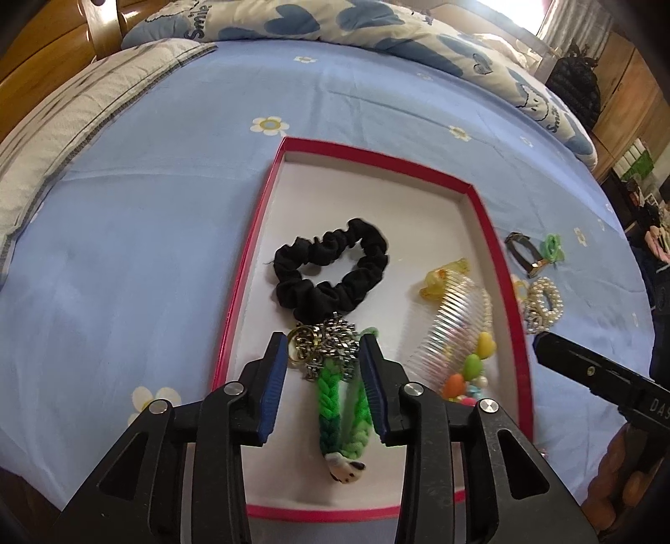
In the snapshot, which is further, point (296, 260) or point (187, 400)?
point (296, 260)

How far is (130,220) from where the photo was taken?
17.6 centimetres

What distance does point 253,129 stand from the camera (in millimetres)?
256

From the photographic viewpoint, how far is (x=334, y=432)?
121 mm

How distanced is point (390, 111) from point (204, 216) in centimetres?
32.0

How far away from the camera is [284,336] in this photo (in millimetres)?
118

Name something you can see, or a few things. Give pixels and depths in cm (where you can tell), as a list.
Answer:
- clear comb (457, 318)
- green braided bracelet (331, 398)
- red-rimmed tray (247, 268): 15.7 cm
- silver chain (327, 343)
- black scrunchie (331, 268): 18.5 cm

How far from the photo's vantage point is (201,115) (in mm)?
261

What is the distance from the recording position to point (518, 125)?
50.9cm

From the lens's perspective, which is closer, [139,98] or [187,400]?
[187,400]

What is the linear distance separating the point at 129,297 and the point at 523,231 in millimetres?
427

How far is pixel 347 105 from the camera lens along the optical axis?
12.45 inches

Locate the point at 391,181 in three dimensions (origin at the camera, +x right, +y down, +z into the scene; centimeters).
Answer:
(7.1, -9.7, 24.8)

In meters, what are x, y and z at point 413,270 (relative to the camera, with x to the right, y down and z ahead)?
(0.072, -0.004, 0.199)

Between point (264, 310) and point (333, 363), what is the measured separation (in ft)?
0.181

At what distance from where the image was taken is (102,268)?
0.492 ft

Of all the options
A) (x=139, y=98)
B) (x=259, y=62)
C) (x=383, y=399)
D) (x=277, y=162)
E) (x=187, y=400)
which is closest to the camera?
(x=383, y=399)

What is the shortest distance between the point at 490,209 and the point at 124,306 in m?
0.385
